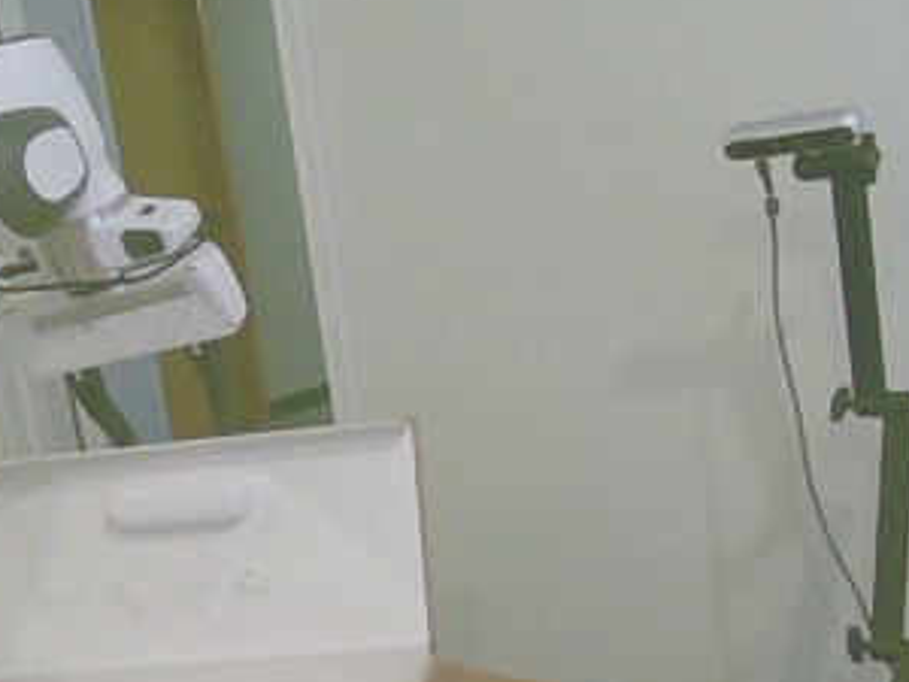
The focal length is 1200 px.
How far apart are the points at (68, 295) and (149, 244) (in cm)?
9.4
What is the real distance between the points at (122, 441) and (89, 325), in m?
0.110
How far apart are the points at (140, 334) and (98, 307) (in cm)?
3.9
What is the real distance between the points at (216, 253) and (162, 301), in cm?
5.8
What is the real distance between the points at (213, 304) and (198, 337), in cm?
3.4
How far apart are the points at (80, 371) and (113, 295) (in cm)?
8.2
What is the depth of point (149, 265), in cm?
91.4
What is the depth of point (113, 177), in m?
0.908
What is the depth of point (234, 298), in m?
0.937
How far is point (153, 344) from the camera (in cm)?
96.0
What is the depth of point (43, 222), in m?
0.814
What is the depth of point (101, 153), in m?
0.895
